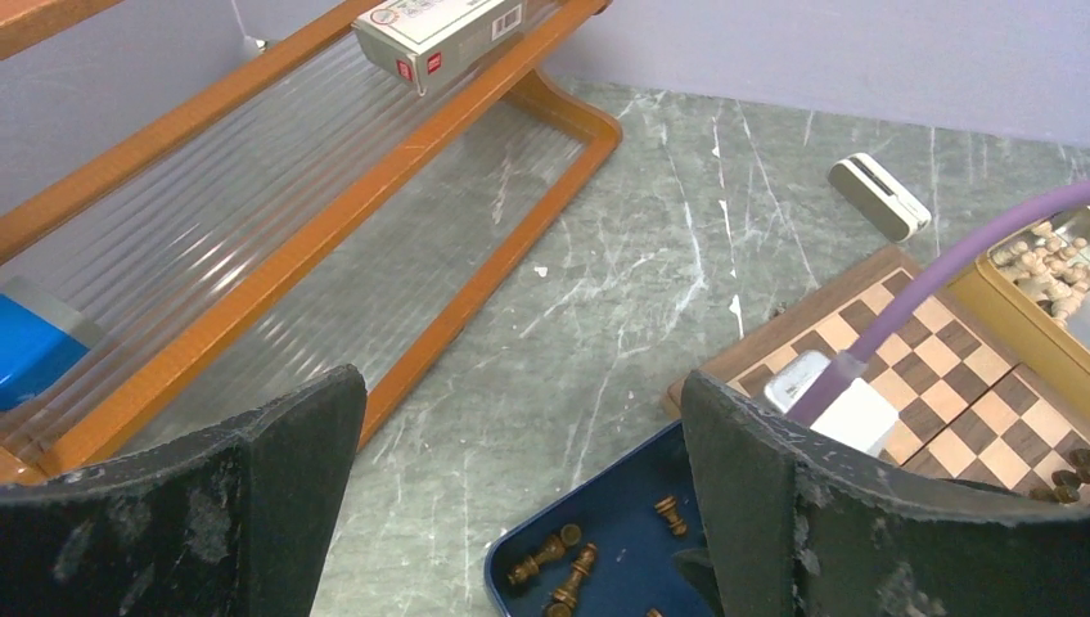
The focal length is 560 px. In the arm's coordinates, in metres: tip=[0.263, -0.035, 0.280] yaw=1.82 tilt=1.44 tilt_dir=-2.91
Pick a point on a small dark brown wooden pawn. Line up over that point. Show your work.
Small dark brown wooden pawn: at (550, 553)
Going straight down, the gripper lands at: (489, 542)
Error right in the picture ~ 0.040 m
Error up in the picture ~ -0.008 m
Picture right, in the arm's axes = (cos(yaw), sin(yaw)) = (cos(1.82), sin(1.82)) = (-0.247, 0.969)
Picture up, in the arm's axes = (-sin(yaw), cos(yaw)) = (-0.969, -0.247)
Move = error right * picture right + error up * picture up = 0.040 * (-0.247, 0.969) + (-0.008) * (-0.969, -0.247) = (-0.002, 0.041) m
Target = tip + move = (0.263, -0.035) + (-0.002, 0.041) = (0.261, 0.006) m
Length of the move = sqrt((-0.002)**2 + 0.041**2) = 0.041 m
Lined up already (within 0.02 m)? 0.041 >= 0.02, so no
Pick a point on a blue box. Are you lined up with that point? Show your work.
Blue box: at (46, 334)
Going straight down, the gripper lands at: (489, 542)
Error right in the picture ~ -0.207 m
Error up in the picture ~ 0.054 m
Picture right, in the arm's axes = (cos(yaw), sin(yaw)) = (cos(1.82), sin(1.82)) = (-0.247, 0.969)
Picture up, in the arm's axes = (-sin(yaw), cos(yaw)) = (-0.969, -0.247)
Move = error right * picture right + error up * picture up = -0.207 * (-0.247, 0.969) + 0.054 * (-0.969, -0.247) = (-0.001, -0.214) m
Target = tip + move = (0.263, -0.035) + (-0.001, -0.214) = (0.262, -0.249) m
Length of the move = sqrt((-0.001)**2 + (-0.214)**2) = 0.214 m
Lined up (within 0.02 m)? 0.214 >= 0.02, so no
